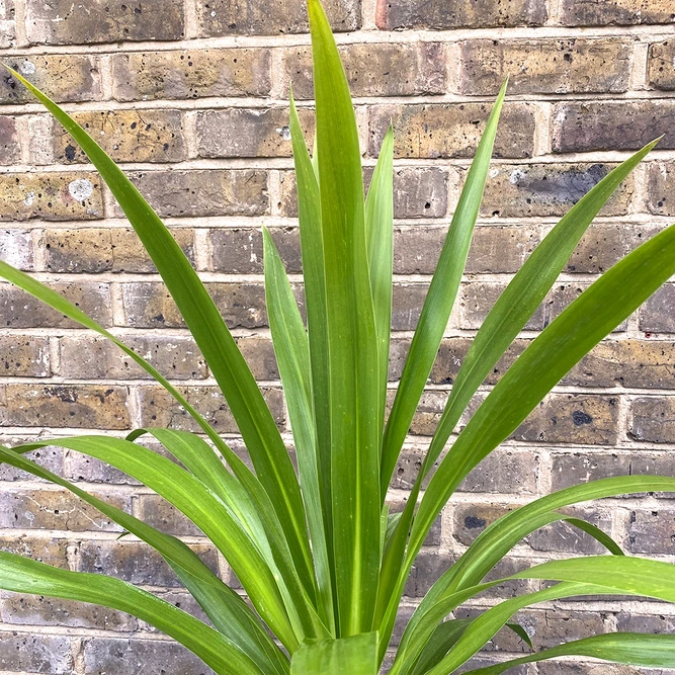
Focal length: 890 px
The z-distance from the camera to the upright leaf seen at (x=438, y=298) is 90.7 cm.
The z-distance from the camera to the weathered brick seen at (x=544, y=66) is 114.3 cm.
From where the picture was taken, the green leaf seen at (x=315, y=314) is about 87.6 cm away.
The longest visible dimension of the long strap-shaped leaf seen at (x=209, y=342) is 54.4 cm.
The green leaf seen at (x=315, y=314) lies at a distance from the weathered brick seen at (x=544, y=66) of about 50.9 cm.
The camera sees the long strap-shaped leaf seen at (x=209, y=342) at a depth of 80.8 cm.
